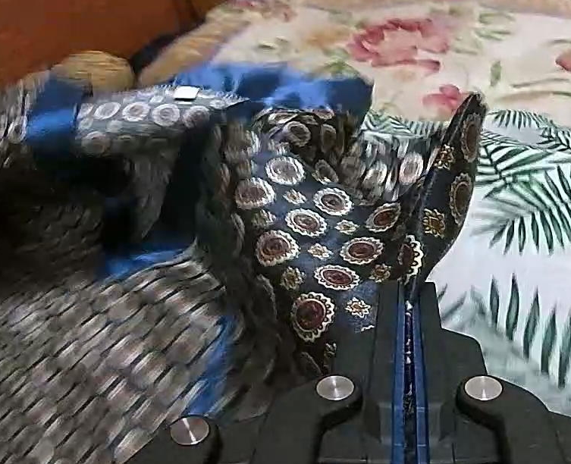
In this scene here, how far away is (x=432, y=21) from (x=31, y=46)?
0.968m

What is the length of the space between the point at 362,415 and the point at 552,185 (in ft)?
0.840

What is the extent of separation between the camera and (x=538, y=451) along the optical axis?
6.0cm

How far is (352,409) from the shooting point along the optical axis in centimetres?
7.8

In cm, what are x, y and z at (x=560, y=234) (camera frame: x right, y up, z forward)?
(15.6, -0.4, 24.4)

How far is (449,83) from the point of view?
85.2cm

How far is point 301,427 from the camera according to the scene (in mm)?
73

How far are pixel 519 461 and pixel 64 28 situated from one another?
1190mm

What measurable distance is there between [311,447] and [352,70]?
97.1 cm

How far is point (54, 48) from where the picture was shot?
0.972 meters

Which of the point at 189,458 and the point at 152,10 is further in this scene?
the point at 152,10

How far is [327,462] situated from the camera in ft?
0.230

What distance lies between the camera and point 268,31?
116.1 centimetres

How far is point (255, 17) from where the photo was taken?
122.9 centimetres

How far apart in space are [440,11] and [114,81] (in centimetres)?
94.0

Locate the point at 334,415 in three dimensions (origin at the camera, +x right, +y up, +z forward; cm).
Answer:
(0.7, -3.1, 7.6)

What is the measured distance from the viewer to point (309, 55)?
104.9cm

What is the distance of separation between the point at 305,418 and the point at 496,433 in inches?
1.23

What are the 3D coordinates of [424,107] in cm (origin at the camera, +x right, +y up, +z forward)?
(24.1, 22.0, 80.2)
